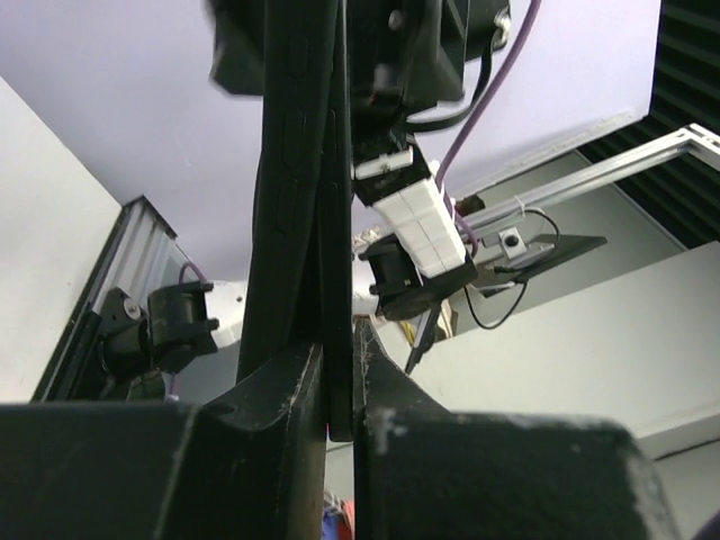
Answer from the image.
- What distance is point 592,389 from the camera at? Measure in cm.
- Roughly 224.7 cm.
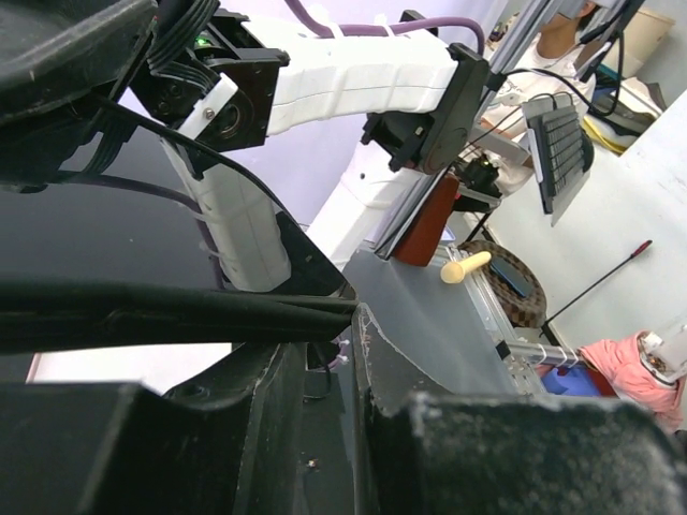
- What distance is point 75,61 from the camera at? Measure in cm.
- Roughly 8.5 cm.
